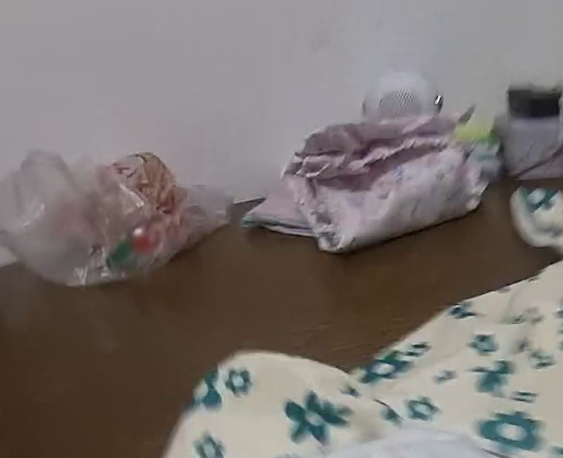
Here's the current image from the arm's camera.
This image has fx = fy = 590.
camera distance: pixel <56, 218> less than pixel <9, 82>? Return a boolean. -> True
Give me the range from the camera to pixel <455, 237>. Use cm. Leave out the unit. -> 49.1
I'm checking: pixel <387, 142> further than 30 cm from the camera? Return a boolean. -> True
